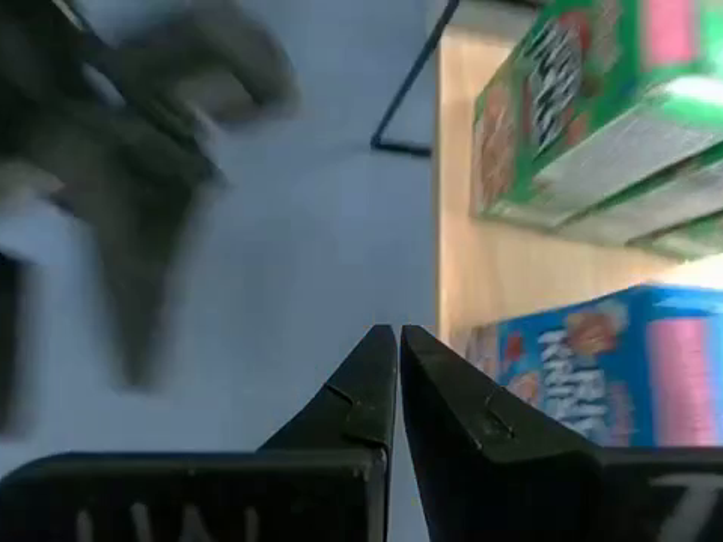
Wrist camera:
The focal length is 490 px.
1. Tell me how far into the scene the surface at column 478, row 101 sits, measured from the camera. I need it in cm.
26.8 centimetres.
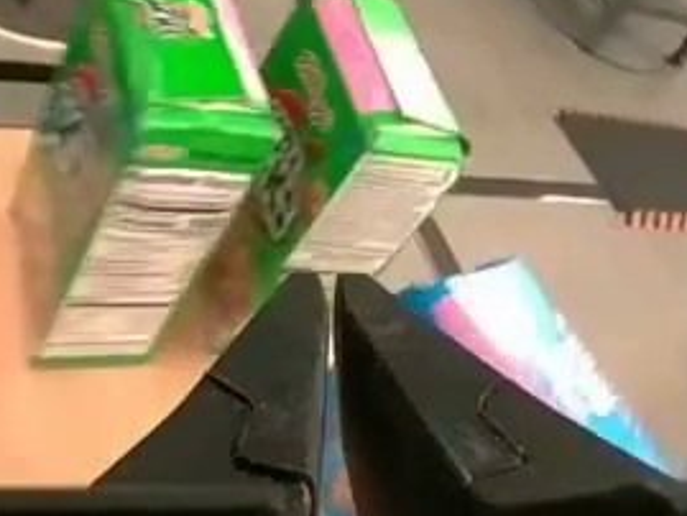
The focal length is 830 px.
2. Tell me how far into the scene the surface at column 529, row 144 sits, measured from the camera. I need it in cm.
252.4 centimetres.
